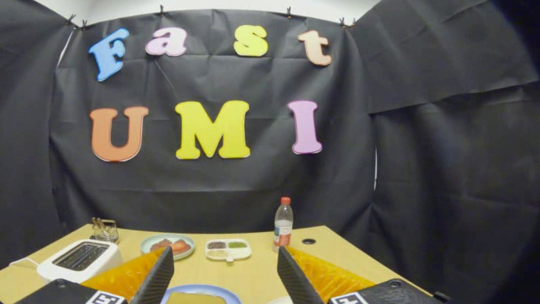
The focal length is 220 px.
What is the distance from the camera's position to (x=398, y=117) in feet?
3.219

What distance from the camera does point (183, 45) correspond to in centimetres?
99.5

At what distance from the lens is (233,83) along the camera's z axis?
3.480ft

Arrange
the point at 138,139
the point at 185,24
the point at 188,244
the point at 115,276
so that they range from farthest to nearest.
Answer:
1. the point at 185,24
2. the point at 138,139
3. the point at 188,244
4. the point at 115,276

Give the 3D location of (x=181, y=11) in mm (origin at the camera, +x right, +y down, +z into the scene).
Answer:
(-505, -1033, 992)

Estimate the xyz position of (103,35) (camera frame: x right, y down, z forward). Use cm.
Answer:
(-100.0, -87.5, 84.9)

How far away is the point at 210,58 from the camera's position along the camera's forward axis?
1036mm

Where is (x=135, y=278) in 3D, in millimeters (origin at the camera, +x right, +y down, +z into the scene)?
(-68, 78, 79)

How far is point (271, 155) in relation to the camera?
1081mm

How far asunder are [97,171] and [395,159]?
5.039 ft

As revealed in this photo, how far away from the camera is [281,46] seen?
3.725ft

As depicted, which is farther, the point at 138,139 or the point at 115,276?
the point at 138,139

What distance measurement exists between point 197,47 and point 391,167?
50.60 inches

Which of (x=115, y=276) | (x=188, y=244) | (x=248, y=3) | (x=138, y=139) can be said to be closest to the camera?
(x=115, y=276)

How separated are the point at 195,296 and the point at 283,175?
79.9 cm

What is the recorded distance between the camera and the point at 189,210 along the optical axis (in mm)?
958

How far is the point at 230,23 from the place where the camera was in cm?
106.8

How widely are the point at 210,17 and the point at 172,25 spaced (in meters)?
0.239

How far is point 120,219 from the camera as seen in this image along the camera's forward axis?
840mm

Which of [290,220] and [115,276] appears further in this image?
[290,220]

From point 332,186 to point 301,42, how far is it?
0.981 metres

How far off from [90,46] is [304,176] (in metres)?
1.585

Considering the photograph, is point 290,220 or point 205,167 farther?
point 205,167
